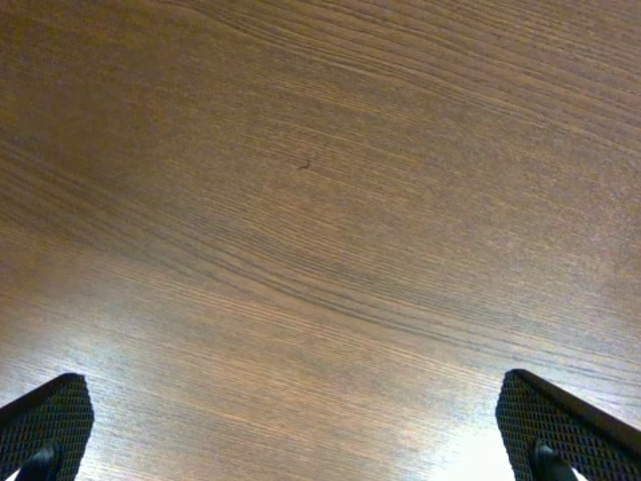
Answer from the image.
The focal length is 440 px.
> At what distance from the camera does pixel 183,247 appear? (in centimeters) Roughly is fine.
31cm
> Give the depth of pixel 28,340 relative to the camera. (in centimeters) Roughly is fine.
32cm
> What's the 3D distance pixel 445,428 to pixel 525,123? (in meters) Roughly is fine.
0.23m
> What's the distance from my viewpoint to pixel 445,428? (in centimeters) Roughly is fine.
33cm
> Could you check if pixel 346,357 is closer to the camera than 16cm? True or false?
False
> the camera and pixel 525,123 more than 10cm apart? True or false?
True
